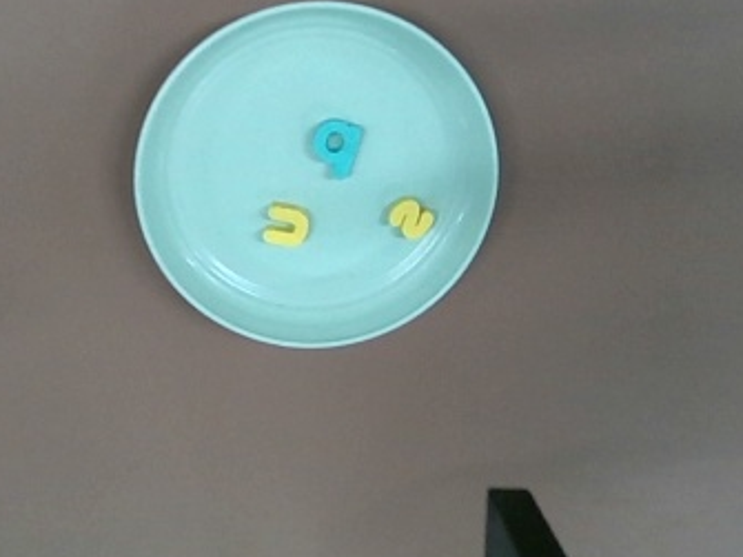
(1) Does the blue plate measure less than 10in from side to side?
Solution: yes
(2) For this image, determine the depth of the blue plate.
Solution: 19.2in
